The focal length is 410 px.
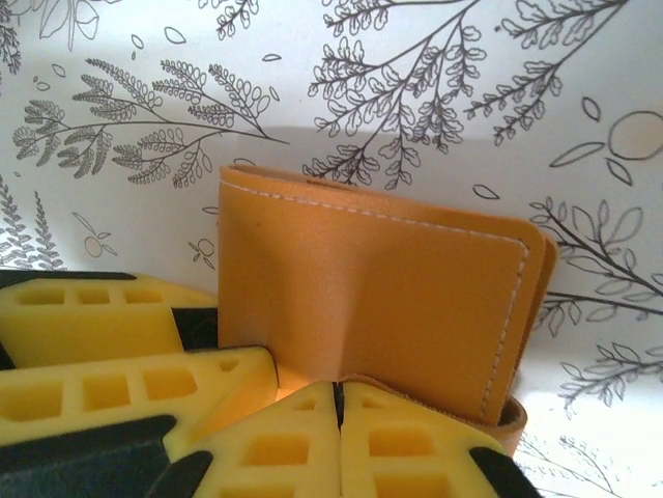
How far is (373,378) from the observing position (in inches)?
3.61

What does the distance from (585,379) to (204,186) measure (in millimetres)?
108

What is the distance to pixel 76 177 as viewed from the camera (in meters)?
0.14

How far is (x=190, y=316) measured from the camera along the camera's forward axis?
115 millimetres

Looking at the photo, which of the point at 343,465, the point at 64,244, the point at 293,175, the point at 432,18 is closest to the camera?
the point at 343,465

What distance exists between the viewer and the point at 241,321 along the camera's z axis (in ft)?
0.35

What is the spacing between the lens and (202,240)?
4.83 inches

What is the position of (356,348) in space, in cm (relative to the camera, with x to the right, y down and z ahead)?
(0.5, 2.2, 9.1)

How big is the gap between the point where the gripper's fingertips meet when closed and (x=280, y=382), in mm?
20

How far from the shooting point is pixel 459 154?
86 millimetres

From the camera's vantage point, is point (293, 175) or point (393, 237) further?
point (293, 175)

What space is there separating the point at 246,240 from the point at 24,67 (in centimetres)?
10.2

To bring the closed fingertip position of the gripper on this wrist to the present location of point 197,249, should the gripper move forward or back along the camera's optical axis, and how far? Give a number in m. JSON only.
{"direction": "forward", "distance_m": 0.031}

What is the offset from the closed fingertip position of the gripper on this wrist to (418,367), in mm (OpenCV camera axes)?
(17, -10, -7)

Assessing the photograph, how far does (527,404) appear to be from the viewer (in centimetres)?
9.8

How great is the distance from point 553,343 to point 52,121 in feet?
0.53

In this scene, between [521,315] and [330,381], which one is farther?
[330,381]

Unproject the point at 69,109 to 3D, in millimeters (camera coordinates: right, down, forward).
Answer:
(-84, -44, 127)

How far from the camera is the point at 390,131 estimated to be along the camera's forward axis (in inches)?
3.55

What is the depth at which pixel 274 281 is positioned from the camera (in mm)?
96

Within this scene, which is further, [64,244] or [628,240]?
[64,244]

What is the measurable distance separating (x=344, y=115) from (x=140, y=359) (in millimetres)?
70

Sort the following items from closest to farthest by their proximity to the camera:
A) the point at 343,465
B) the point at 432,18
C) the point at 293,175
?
1. the point at 343,465
2. the point at 432,18
3. the point at 293,175

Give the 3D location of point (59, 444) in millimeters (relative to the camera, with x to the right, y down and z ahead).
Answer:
(-43, 31, 63)

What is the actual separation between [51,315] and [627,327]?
0.13 metres

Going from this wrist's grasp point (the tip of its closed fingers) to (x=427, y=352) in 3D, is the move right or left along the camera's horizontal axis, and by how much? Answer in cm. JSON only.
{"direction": "right", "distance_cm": 1.8}
